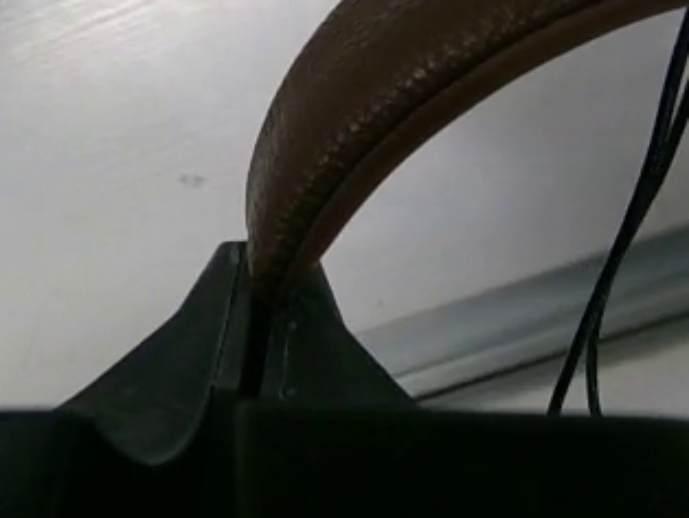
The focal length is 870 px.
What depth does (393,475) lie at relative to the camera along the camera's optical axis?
3.4 cm

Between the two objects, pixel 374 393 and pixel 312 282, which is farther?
pixel 312 282

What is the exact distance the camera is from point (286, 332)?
4.14 inches

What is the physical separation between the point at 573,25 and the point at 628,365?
272mm

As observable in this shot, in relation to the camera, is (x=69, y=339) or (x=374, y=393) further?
(x=69, y=339)

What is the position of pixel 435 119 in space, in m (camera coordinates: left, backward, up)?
(-0.011, -0.101, 0.016)

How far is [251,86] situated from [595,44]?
0.13 m

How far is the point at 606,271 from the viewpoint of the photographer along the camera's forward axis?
1.086 ft

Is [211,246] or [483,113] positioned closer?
[483,113]

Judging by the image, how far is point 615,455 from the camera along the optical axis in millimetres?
35

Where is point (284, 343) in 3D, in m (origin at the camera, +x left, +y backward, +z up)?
(0.007, -0.101, -0.010)

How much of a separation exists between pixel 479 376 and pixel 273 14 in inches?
6.46

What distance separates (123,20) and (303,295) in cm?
23.2

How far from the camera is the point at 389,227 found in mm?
335

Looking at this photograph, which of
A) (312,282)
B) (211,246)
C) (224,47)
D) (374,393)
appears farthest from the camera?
(211,246)

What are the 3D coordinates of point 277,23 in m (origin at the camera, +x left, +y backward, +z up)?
(0.025, -0.311, 0.087)

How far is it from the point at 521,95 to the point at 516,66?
0.22 meters

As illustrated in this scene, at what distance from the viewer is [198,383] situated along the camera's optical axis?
8.9cm

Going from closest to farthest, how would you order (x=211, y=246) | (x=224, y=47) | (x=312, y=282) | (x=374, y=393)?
(x=374, y=393), (x=312, y=282), (x=224, y=47), (x=211, y=246)

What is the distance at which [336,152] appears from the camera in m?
0.10

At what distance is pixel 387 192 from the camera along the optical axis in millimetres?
330

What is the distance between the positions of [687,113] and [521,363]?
0.12 m

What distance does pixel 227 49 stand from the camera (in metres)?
0.32
